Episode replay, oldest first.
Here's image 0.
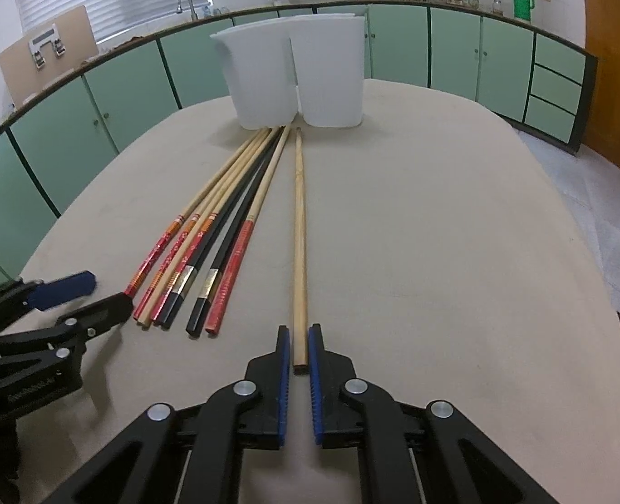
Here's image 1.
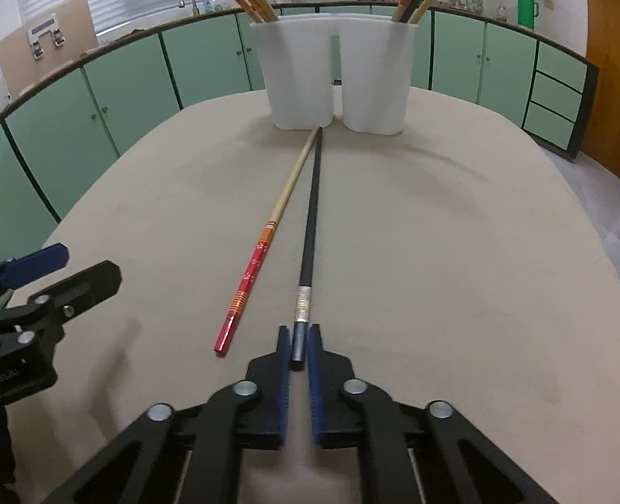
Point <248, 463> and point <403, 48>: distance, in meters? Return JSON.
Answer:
{"result_m": 0.288}
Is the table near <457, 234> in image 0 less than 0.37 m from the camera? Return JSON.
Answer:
{"result": true}
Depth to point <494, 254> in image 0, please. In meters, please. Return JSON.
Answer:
{"result_m": 0.137}
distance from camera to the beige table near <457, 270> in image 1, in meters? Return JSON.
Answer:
{"result_m": 0.139}
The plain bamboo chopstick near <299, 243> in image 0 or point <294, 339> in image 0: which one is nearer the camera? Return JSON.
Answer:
{"result": "point <294, 339> in image 0"}
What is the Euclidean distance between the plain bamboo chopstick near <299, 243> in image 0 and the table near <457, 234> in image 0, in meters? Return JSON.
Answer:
{"result_m": 0.095}
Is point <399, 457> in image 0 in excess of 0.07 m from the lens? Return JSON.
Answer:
{"result": false}
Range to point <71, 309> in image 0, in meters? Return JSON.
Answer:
{"result_m": 0.145}
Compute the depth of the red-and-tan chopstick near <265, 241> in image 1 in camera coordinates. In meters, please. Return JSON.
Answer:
{"result_m": 0.158}
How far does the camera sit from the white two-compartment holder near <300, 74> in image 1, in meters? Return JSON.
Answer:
{"result_m": 0.215}
